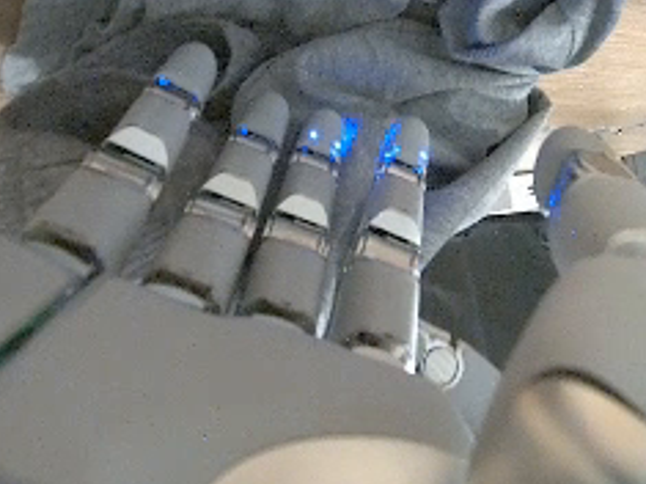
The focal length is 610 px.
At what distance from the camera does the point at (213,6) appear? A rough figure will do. 16 cm.
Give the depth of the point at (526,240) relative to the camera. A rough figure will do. 98 cm.
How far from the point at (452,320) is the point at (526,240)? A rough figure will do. 22 cm.
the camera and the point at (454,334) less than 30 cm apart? No.
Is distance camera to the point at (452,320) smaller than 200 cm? Yes.
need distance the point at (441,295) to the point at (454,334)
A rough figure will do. 5 cm.
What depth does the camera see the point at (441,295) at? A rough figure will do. 84 cm.
